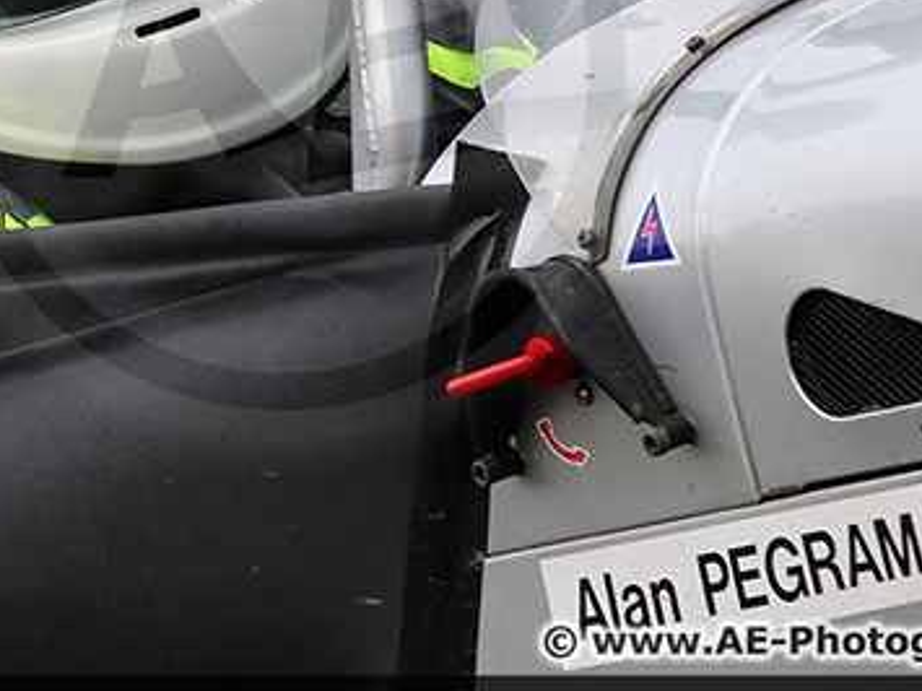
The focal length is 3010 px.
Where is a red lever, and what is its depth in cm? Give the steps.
Location: (520, 367)
Opposite edges: (448, 388), (570, 357)
Apparent span = sqrt((570 - 448)**2 + (388 - 357)**2) = 126 px
Physical span ~ 5.2 cm
Depth = focal length * physical span / apparent span = 3010 * 5.2 / 126 = 124.2 cm
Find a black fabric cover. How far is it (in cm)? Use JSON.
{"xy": [107, 432], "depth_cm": 140.1}
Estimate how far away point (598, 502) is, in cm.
126.9
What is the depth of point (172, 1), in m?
1.651
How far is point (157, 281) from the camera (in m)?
1.394
